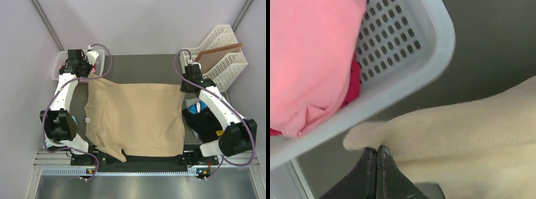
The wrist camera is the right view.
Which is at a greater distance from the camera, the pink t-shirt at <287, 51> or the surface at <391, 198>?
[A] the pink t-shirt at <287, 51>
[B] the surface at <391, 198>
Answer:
[A]
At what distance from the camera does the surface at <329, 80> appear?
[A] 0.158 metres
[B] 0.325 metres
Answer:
[B]
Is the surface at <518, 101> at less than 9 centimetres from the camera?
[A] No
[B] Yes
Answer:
[A]
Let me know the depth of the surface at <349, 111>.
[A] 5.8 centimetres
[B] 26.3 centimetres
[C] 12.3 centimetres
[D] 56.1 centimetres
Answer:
[B]
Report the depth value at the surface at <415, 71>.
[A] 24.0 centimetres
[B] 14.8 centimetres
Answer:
[A]
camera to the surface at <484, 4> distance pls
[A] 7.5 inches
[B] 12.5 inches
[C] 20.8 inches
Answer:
[B]
